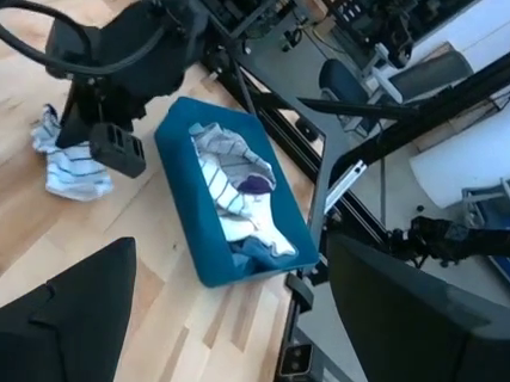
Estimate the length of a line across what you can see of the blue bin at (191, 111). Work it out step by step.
True span ≈ 25.8 cm
Opposite edges: (204, 102), (262, 277)
Span in the image = sqrt((262 - 204)^2 + (277 - 102)^2) = 184 px
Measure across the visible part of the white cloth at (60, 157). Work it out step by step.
True span ≈ 10.4 cm
Opposite edges: (37, 123), (90, 199)
Span in the image = sqrt((90 - 37)^2 + (199 - 123)^2) = 93 px
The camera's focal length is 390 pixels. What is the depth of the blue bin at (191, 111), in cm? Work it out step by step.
Distance = focal length * true span / span in the image = 390 * 25.8 / 184 = 54.7 cm
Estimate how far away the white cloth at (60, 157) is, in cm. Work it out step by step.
Distance = focal length * true span / span in the image = 390 * 10.4 / 93 = 43.6 cm
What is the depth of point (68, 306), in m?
0.066
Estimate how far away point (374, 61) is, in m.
1.958
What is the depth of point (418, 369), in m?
0.070
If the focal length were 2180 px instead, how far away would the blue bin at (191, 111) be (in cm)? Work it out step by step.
Distance = focal length * true span / span in the image = 2180 * 25.8 / 184 = 305.7 cm
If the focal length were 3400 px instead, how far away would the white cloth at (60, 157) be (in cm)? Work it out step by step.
Distance = focal length * true span / span in the image = 3400 * 10.4 / 93 = 380.2 cm
